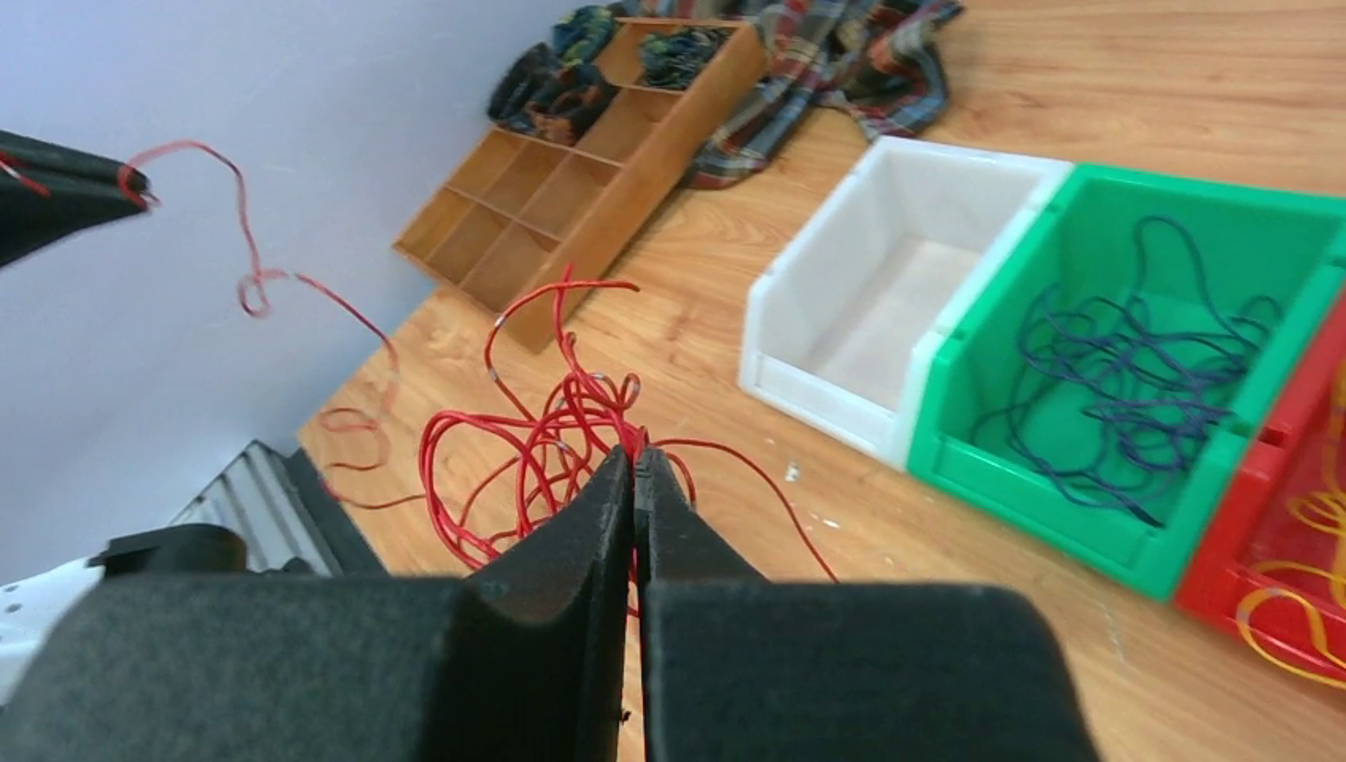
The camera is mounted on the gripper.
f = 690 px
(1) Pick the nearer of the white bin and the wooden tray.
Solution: The white bin.
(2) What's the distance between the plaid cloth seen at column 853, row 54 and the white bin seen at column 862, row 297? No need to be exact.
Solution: 257 millimetres.
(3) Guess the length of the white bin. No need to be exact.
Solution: 185 millimetres.
